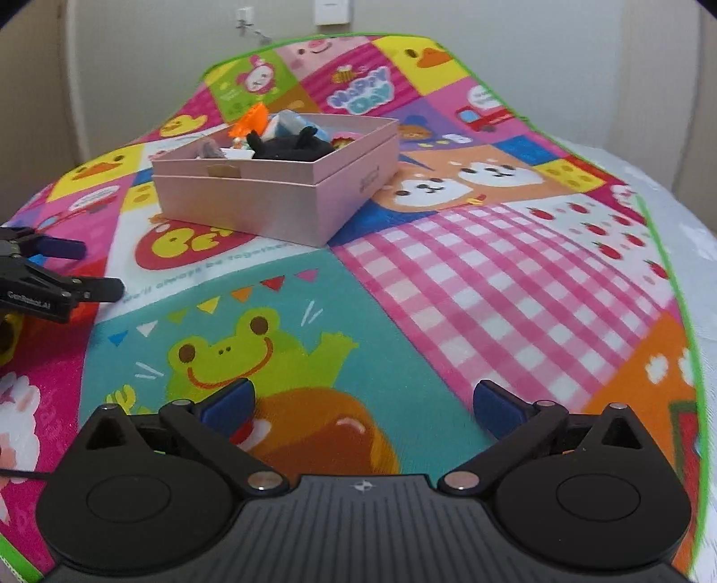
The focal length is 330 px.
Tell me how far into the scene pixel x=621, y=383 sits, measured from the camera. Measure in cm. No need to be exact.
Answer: Maybe 14 cm.
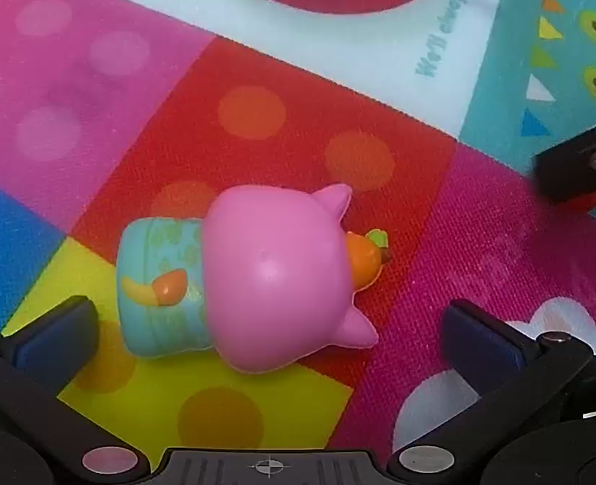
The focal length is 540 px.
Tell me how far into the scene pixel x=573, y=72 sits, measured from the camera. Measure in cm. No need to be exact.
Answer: Maybe 22 cm.
